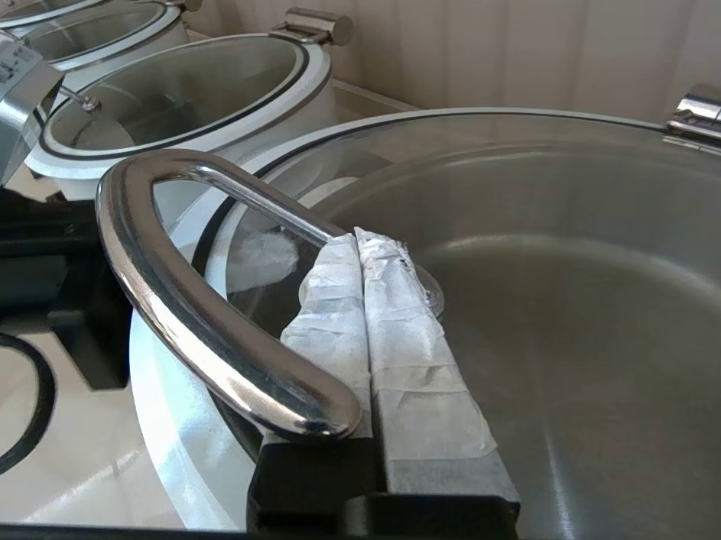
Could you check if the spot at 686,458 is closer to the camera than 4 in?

no

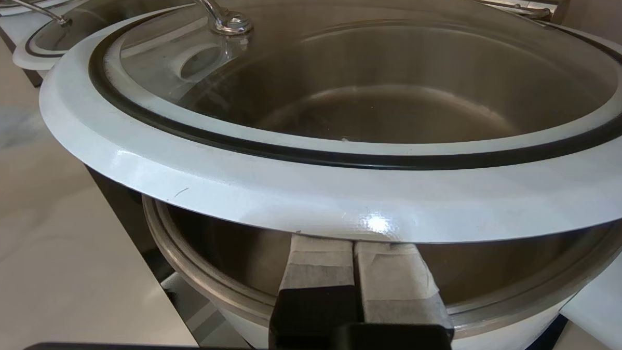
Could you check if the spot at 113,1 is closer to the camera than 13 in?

no

